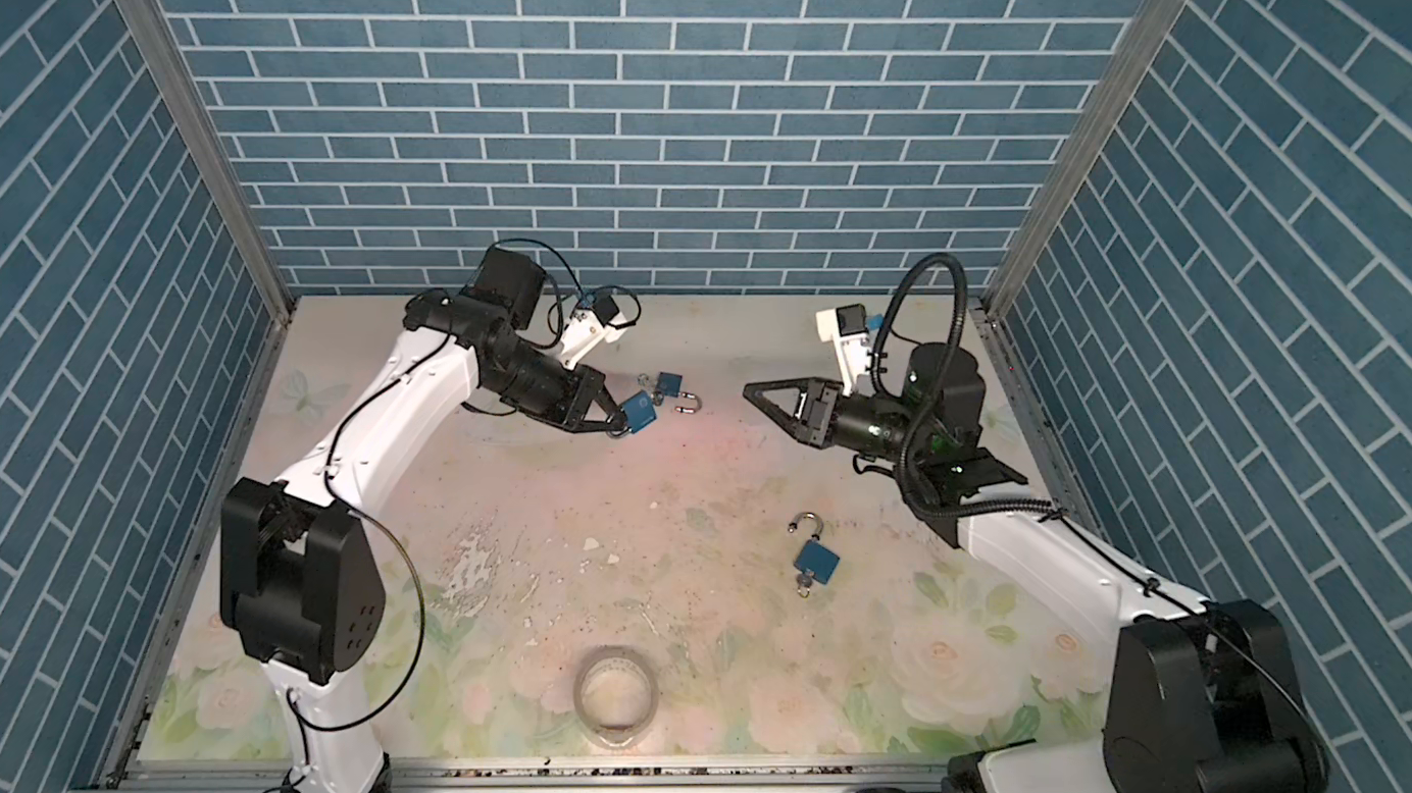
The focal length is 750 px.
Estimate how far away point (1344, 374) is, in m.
0.680
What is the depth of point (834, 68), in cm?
95.9
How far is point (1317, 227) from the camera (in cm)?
70.5
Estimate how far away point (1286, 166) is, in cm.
73.9
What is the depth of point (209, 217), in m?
1.068
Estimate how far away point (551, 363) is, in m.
0.746
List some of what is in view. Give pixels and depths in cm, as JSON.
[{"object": "clear tape roll", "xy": [616, 688], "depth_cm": 84.8}, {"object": "blue padlock", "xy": [814, 561], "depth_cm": 94.2}]
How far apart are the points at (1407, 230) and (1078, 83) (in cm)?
44.8
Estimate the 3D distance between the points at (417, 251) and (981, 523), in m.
0.896
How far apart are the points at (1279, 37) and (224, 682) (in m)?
1.308
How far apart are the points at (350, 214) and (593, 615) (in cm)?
69.0
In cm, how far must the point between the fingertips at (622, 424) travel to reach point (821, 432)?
21.2
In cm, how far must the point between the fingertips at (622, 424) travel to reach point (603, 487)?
22.4
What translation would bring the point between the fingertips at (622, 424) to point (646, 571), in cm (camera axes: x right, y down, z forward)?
3.1, 19.3, 12.2
